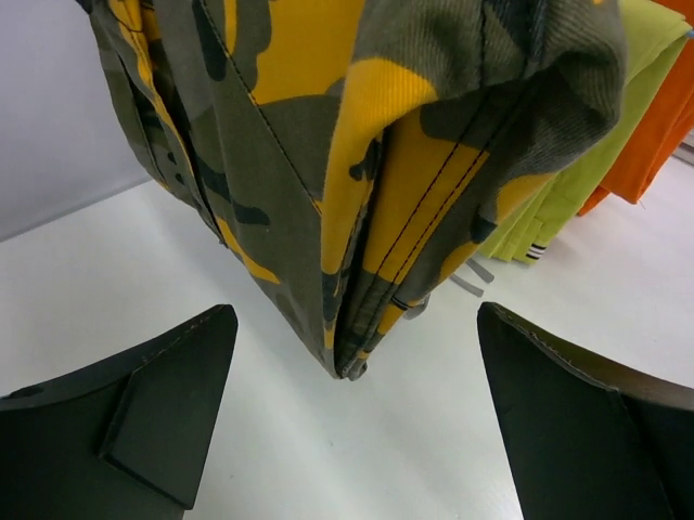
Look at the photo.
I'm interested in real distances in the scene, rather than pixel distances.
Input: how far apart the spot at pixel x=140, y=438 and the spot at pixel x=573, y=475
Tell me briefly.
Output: Around 3.5 inches, point to point.
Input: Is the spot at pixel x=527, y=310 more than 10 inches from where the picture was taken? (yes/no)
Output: Yes.
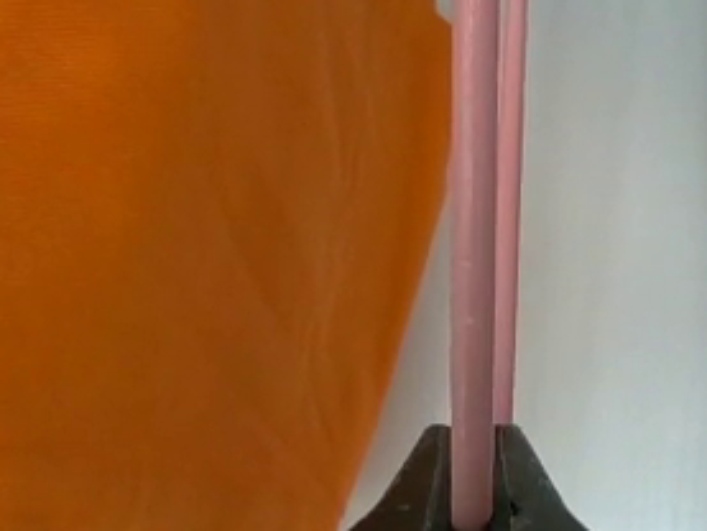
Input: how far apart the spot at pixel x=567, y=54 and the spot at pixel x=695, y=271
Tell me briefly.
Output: Around 5.1 inches, point to point.
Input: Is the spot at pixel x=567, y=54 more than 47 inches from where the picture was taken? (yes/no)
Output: No.
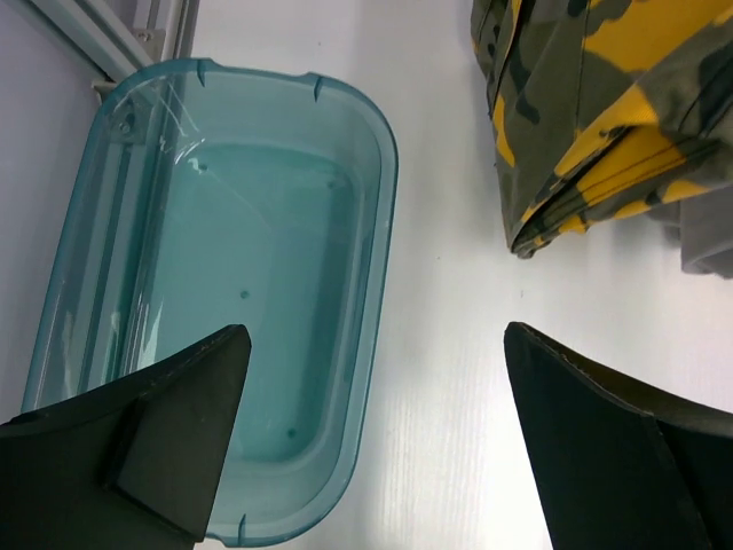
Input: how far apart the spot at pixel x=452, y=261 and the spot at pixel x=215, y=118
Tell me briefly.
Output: Around 10.4 inches, point to point.
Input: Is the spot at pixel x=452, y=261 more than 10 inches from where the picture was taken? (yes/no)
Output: Yes.
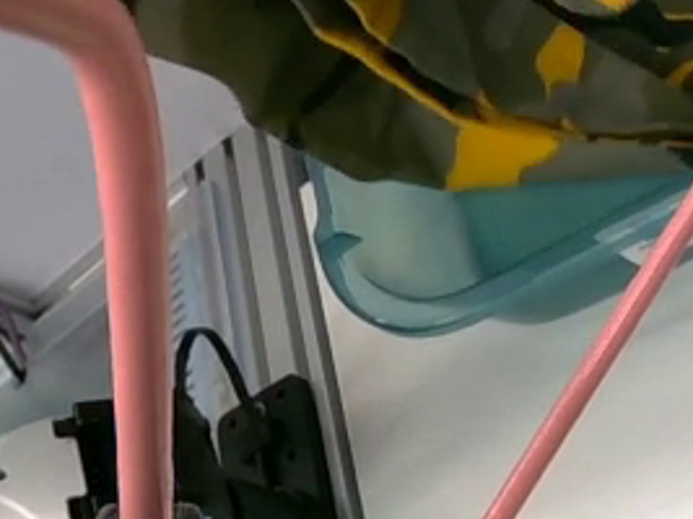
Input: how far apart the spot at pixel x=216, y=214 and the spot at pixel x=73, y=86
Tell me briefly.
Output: Around 5.0 inches, point to point.
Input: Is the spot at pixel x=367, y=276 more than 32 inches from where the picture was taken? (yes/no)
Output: No.
